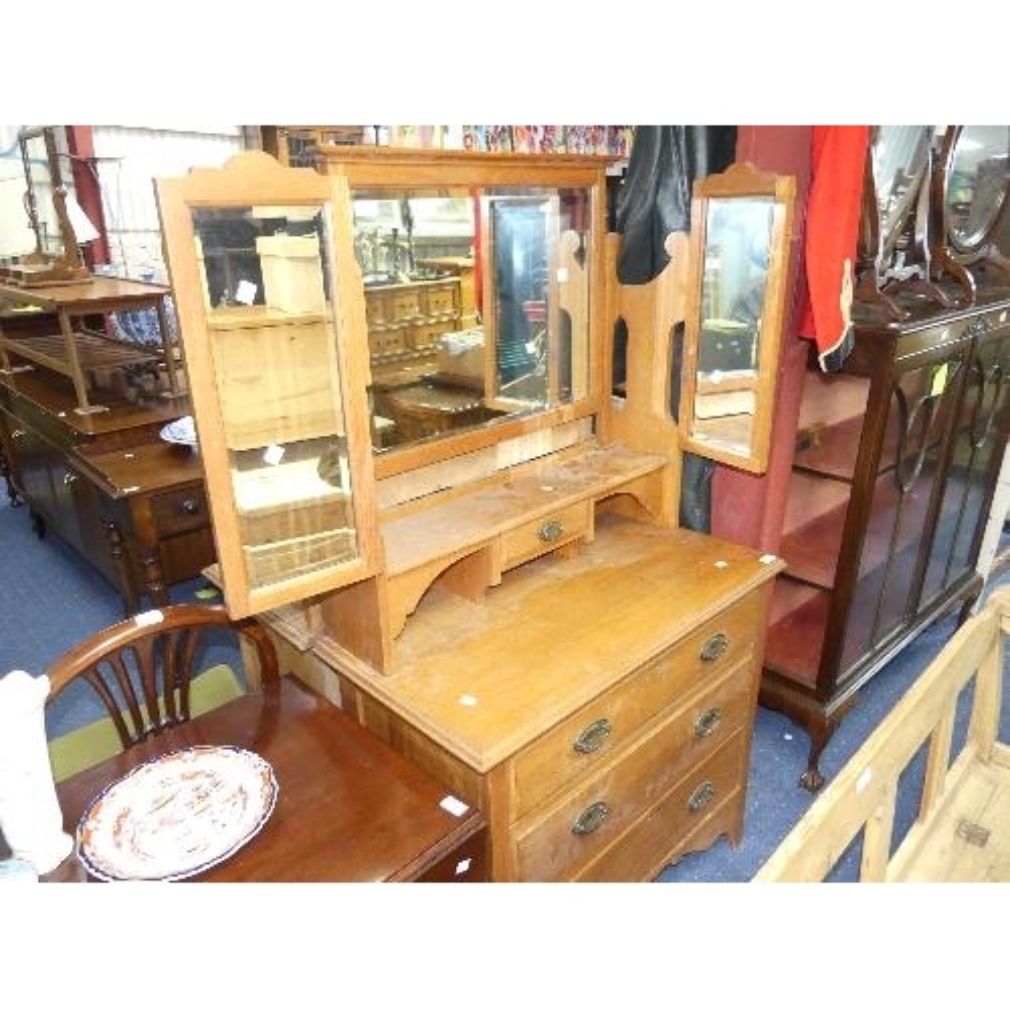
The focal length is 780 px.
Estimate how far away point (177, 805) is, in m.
1.21
